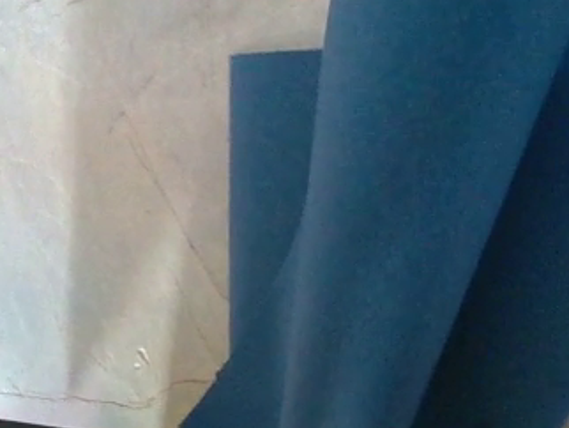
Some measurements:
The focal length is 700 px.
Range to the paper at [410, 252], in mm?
Maybe 82 mm.
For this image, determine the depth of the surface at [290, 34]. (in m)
About 0.10 m.
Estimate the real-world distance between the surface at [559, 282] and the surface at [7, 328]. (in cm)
Estimated: 15 cm.
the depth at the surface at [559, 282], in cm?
I'd say 8 cm.
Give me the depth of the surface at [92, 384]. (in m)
0.15 m or so.
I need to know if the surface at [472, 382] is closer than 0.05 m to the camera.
no
